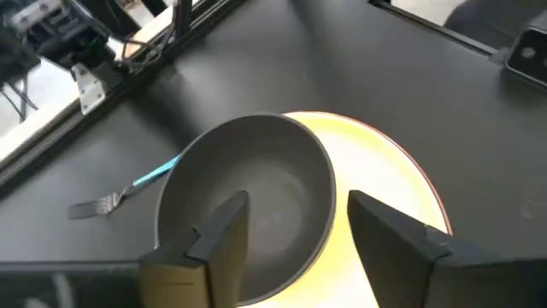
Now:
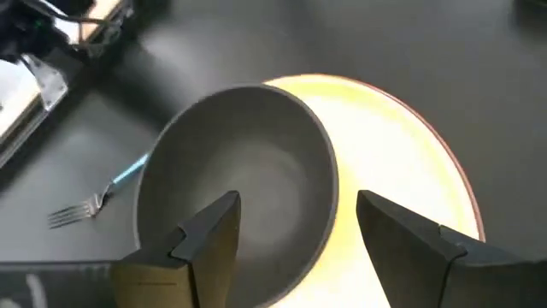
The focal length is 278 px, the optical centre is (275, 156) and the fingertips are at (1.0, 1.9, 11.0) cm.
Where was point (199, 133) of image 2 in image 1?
[219, 150]
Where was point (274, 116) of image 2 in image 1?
[287, 143]
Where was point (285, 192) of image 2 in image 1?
[288, 209]
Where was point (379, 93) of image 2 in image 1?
[378, 134]
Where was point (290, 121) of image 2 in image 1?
[298, 147]
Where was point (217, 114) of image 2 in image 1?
[238, 136]
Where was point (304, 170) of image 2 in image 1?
[307, 190]
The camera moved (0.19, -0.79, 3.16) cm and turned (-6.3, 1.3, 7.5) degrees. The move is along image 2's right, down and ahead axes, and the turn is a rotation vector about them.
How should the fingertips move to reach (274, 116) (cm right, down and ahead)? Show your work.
In image 1: (287, 143)
Lens distortion: small
Corrected for the turn = (287, 143) rotated by (6.3, -1.3, -7.5) degrees = (277, 111)
Disparity in y = 111 - 116 = -5 px, too small to triangulate
Estimated depth ~ 19.5 cm
Right of the camera = (x - centre x) * depth / focal length = (274 - 275) * 19.5 / 278 = -0.1 cm
Down from the camera = (y - centre y) * depth / focal length = (116 - 156) * 19.5 / 278 = -2.8 cm
From the fingertips = (right, down, depth) - fingertips = (-0.1, -2.8, 19.5) - (1.0, 1.9, 11.0) = (-1.1, -4.7, 8.5) cm
If I closed now, would that point be between the fingertips? no
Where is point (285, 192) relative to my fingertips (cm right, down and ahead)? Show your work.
In image 1: (288, 209)
Lens distortion: small, but the point shifts too little to triangulate reliably
Estimated depth ~ 20.9 cm
Right of the camera = (x - centre x) * depth / focal length = (285 - 275) * 20.9 / 278 = 0.8 cm
Down from the camera = (y - centre y) * depth / focal length = (192 - 156) * 20.9 / 278 = 2.7 cm
From the fingertips = (right, down, depth) - fingertips = (0.8, 2.7, 20.9) - (1.0, 1.9, 11.0) = (-0.2, 0.8, 9.9) cm
If I closed now, would that point be between the fingertips? no
